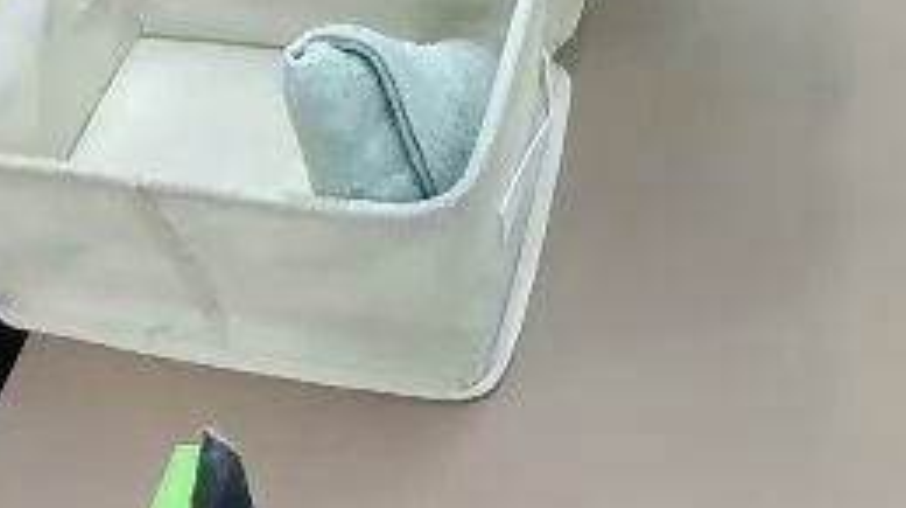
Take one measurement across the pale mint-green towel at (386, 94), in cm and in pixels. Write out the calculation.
Physical span ≈ 6.5 cm
Opposite edges: (374, 198), (394, 38)
Apparent span = √((394 - 374)² + (198 - 38)²) = 161 px
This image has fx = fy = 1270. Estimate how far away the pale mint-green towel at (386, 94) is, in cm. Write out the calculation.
Distance from the camera = focal length · physical span / apparent span = 1270 · 6.5 / 161 = 51.3 cm
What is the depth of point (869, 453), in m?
0.54
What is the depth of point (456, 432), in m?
0.57
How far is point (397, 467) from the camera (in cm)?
55.6
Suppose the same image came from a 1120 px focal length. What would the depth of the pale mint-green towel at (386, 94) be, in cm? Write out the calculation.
Distance from the camera = focal length · physical span / apparent span = 1120 · 6.5 / 161 = 45.2 cm
